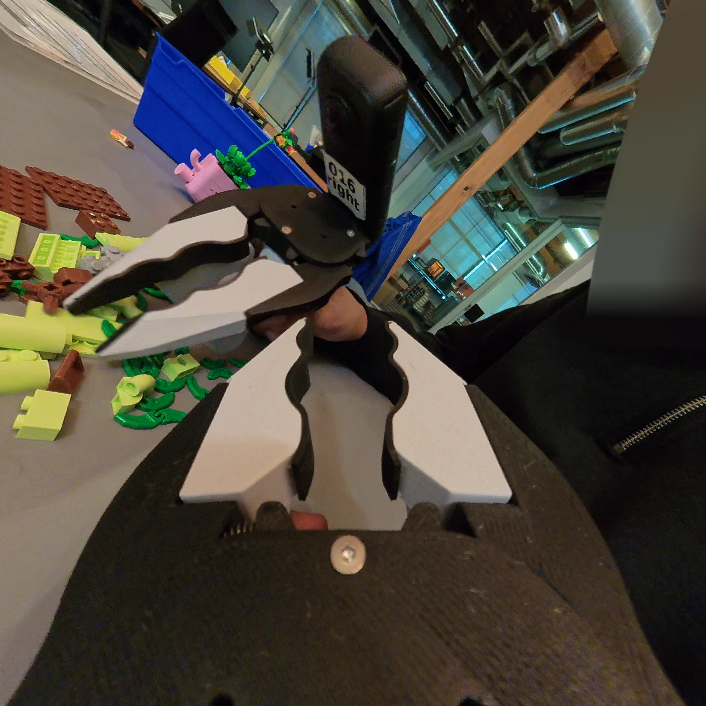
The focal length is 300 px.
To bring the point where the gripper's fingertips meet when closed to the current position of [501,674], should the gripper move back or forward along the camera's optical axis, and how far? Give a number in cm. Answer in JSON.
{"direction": "back", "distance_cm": 11.4}

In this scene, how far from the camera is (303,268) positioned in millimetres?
176

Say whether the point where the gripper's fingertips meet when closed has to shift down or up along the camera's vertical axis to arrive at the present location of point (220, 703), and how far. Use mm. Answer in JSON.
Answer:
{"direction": "down", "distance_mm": 59}

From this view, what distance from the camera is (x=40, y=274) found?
146 mm

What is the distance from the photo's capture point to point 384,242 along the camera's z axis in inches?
83.67

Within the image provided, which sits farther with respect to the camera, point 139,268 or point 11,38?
point 11,38

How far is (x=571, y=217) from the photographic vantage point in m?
3.30

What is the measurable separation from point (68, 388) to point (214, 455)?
92 mm

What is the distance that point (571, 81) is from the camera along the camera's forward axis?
2277 millimetres

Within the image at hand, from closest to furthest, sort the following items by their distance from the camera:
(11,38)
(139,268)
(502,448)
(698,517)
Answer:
(502,448), (139,268), (698,517), (11,38)

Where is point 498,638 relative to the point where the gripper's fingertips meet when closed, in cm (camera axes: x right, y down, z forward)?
(2.0, 5.4, -11.1)

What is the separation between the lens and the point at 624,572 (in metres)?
0.18

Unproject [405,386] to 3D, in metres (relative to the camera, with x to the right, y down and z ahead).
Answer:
(0.017, 0.011, 0.094)

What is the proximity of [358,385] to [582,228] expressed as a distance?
412.3 cm

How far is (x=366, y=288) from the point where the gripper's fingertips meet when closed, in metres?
2.16

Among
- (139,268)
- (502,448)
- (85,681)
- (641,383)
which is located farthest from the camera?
(641,383)

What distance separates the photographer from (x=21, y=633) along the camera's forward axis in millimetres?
77

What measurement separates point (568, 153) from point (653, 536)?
4100 mm

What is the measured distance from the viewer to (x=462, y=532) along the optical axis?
0.210ft

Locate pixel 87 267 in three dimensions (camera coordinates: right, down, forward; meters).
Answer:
(-0.144, -0.046, 0.160)

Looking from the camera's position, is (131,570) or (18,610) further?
(18,610)

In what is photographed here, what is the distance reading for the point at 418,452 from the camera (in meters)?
0.07

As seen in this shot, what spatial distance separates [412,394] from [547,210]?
15.556 feet

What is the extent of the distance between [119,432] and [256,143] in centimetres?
40.3

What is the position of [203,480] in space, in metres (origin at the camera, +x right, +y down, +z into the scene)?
(-0.033, 0.028, 0.066)

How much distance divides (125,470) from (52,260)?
0.387ft

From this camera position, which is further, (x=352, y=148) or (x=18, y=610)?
(x=352, y=148)
